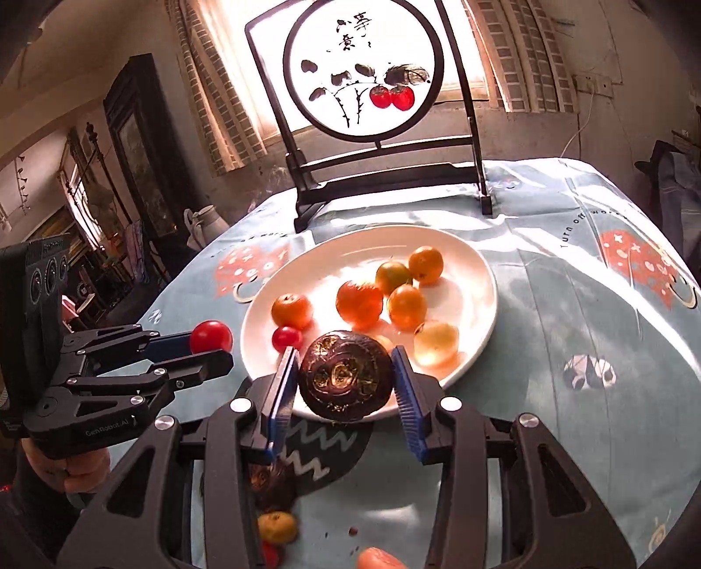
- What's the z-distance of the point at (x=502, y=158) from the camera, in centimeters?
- Approximately 84 centimeters.
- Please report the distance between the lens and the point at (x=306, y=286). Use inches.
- Approximately 13 inches.
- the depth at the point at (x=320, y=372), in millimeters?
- Approximately 108 millimeters.
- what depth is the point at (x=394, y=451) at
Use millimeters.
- Approximately 162 millimeters.
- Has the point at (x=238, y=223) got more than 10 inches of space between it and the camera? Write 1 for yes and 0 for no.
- 1
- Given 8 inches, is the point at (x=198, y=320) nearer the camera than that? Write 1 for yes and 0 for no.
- 0
